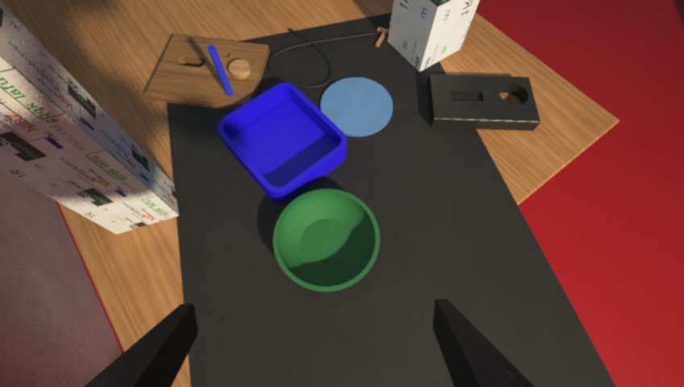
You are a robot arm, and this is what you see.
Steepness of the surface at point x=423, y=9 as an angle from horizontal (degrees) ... 90°
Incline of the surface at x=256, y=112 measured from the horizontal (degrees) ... 89°
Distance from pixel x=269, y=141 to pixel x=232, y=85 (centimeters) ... 9.0cm
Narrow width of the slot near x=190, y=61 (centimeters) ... 1.7cm
